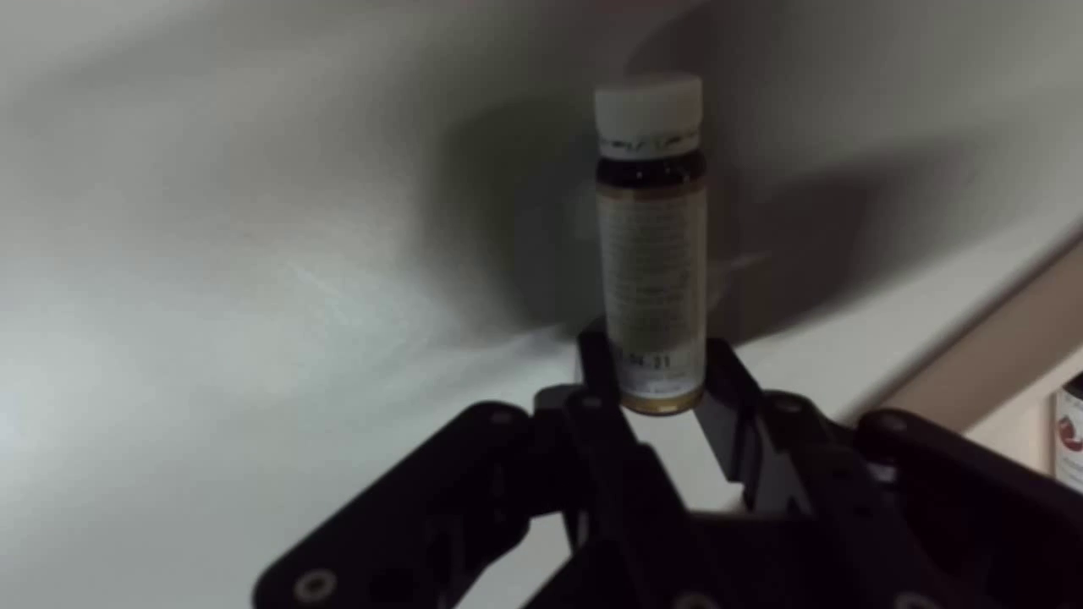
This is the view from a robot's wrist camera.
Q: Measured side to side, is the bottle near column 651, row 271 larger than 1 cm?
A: Yes.
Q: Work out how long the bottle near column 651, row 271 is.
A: 7.7 cm.
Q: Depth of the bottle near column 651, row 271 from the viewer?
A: 13.5 cm.
